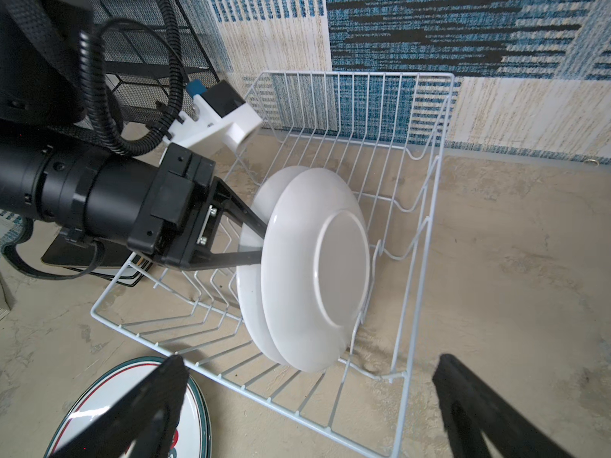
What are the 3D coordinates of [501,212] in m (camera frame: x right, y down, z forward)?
(0.289, -0.023, 0.373)

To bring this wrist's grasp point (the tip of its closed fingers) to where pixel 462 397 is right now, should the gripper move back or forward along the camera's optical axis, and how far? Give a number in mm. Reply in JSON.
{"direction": "back", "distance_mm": 18}

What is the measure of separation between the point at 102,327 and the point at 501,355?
1.821ft

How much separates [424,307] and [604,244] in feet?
0.805

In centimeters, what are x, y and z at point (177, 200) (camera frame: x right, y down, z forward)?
(-7.7, -1.6, 15.8)

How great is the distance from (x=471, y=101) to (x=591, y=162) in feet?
0.685

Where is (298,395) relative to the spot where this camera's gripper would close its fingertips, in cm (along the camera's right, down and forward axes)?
(-0.9, 13.8, 21.7)

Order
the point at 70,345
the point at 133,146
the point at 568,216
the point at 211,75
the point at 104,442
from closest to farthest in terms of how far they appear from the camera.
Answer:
the point at 104,442 → the point at 133,146 → the point at 568,216 → the point at 70,345 → the point at 211,75

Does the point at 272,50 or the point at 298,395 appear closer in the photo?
the point at 298,395

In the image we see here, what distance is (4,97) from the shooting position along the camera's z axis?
0.122 m

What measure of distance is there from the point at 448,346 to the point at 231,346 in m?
0.277

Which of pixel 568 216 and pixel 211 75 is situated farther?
pixel 211 75

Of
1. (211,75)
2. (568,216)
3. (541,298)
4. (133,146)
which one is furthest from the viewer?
(211,75)

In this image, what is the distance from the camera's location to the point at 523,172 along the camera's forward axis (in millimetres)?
398

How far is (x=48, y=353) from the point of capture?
0.408 metres

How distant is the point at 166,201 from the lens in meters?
0.155

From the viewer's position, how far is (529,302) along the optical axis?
1.014 ft

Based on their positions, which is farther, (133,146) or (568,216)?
(568,216)

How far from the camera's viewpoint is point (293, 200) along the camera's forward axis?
220 mm

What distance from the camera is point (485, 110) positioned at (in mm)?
409

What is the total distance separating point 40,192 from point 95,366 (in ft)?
1.149

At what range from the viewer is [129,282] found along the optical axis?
0.417 meters

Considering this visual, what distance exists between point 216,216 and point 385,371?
0.258m

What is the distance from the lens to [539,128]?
397mm

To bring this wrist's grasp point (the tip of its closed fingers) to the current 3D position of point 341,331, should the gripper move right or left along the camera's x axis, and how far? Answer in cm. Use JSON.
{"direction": "right", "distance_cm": 3.5}

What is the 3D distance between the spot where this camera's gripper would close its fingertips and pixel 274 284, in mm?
112

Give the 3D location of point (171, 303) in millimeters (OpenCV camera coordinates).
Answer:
(-208, 108, 409)
